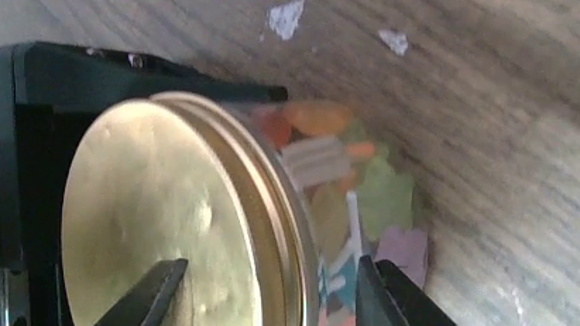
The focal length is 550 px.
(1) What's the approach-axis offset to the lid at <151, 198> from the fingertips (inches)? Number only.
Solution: 1.3
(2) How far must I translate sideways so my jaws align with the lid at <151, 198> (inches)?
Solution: left 1.1
